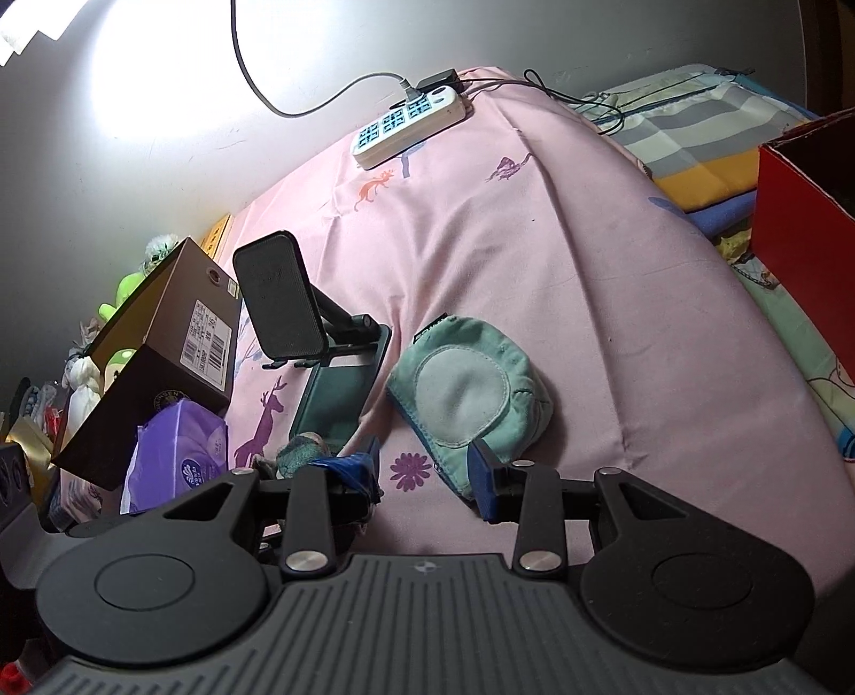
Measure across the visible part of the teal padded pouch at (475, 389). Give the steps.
Real span ≈ 8.0 cm
Edge pixels: (419, 438), (521, 350)
Span in pixels = sqrt((521 - 419)^2 + (438 - 350)^2) = 135 px
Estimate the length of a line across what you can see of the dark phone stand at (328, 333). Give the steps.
Real span ≈ 8.4 cm
Edge pixels: (268, 357), (371, 317)
Span in pixels = sqrt((371 - 268)^2 + (357 - 317)^2) = 110 px
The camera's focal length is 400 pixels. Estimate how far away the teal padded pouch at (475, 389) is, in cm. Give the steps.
Depth = focal length * real span / span in pixels = 400 * 8.0 / 135 = 23.7 cm
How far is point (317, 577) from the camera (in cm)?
5.4
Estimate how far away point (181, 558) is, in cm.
4.9
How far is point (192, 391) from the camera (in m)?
0.348
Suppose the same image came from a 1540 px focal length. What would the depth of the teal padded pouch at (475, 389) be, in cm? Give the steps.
Depth = focal length * real span / span in pixels = 1540 * 8.0 / 135 = 91.3 cm
